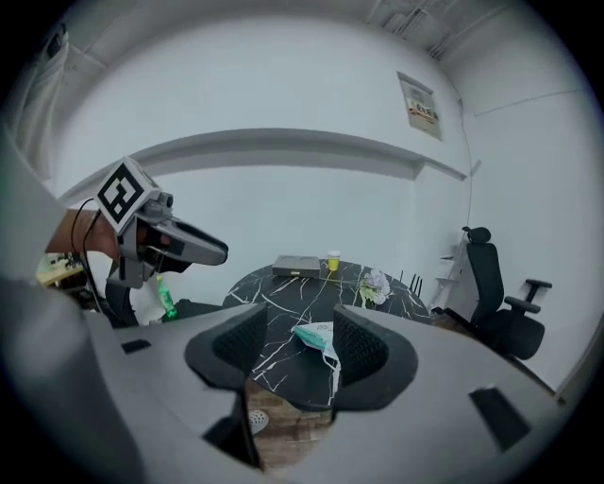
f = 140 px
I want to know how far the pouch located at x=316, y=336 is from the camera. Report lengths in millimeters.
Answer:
265 millimetres.
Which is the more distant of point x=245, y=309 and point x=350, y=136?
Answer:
Point x=350, y=136 is deeper.
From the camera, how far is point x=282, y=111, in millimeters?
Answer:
Estimated at 605 millimetres.
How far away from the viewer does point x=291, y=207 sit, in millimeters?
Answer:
That's 862 millimetres.
